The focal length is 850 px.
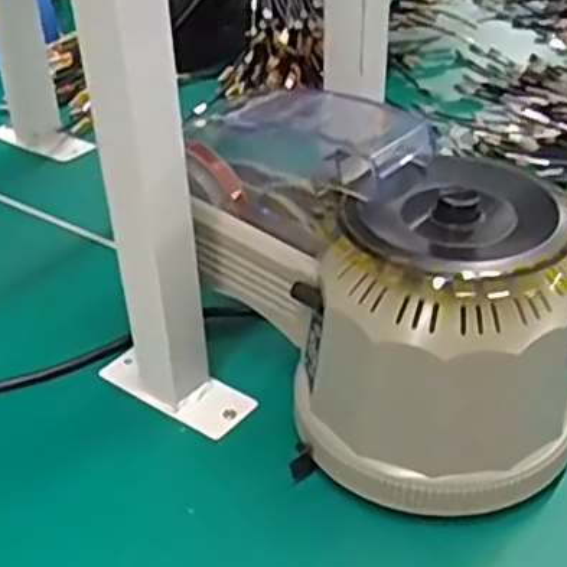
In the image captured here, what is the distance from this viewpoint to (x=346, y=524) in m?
0.431

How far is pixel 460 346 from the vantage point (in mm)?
385

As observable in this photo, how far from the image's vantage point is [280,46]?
2.834ft

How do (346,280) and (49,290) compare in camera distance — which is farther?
(49,290)

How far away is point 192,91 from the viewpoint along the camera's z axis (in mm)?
911

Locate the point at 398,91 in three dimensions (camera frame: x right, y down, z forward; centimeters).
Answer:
(12.2, -19.8, 90.1)

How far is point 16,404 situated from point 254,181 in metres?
0.198

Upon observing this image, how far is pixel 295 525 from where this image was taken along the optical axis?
438 millimetres

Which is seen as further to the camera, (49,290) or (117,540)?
(49,290)

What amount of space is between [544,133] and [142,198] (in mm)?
484

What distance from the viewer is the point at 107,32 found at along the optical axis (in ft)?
1.269

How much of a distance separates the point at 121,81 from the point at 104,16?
0.028 metres

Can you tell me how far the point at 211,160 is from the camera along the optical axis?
530mm

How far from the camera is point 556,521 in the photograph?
0.431 meters

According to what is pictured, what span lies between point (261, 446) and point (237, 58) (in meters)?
0.524

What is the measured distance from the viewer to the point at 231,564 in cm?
41.9

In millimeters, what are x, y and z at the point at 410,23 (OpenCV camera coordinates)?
(147, -293, 990)

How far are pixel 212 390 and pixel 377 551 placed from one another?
15.7cm

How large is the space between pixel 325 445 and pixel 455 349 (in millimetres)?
101

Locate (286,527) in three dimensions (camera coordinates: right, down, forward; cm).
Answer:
(0.2, 12.9, 43.7)
